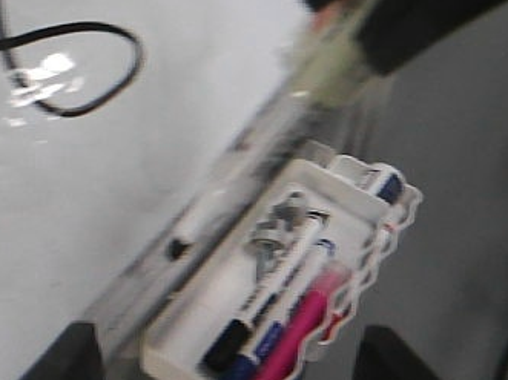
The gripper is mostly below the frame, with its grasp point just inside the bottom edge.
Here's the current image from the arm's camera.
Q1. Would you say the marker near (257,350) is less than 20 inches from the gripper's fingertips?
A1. Yes

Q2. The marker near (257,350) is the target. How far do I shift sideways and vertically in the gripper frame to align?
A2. Right: 0.8 inches; down: 7.7 inches

